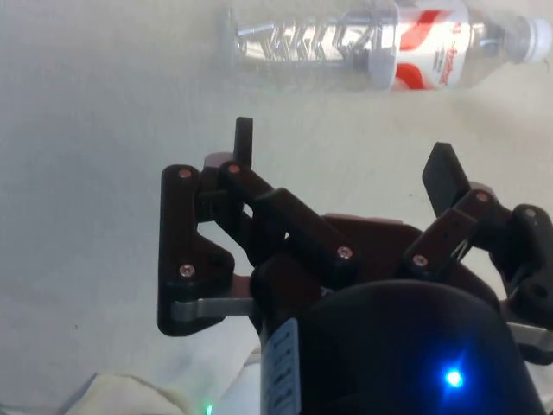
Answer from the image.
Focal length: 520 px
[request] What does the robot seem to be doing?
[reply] It seems to be reaching with its open gripper towards a plastic bottle, perhaps to pick it up.
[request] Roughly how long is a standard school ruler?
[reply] About 30 centimetres
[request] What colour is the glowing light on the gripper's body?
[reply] The glowing light is blue.
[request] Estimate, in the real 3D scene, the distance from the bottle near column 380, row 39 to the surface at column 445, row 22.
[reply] roughly 1.7in
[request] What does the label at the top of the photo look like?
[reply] It is white with bold, curving red shapes on it.
